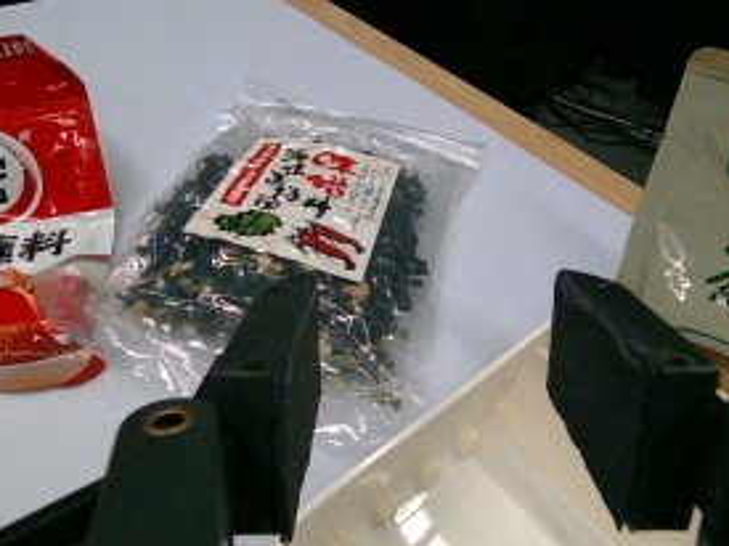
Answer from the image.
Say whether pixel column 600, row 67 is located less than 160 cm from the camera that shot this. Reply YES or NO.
NO.
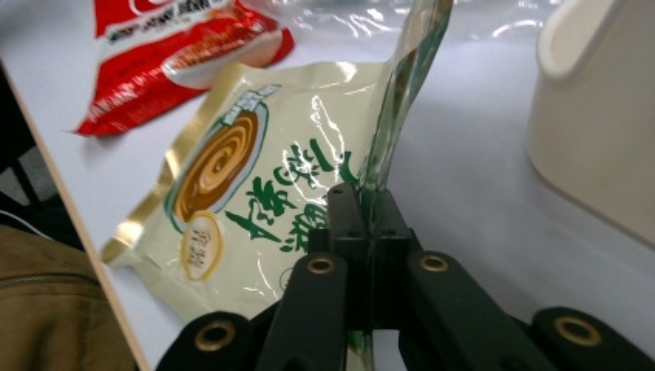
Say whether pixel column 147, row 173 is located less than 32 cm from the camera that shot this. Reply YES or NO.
YES.
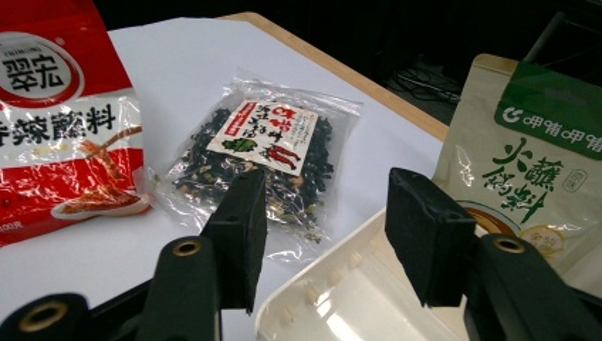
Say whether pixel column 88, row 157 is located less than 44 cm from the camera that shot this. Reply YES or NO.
YES.
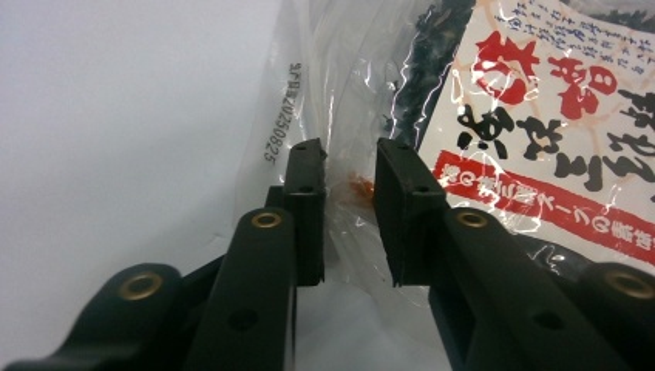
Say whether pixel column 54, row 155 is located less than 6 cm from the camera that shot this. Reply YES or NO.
NO.
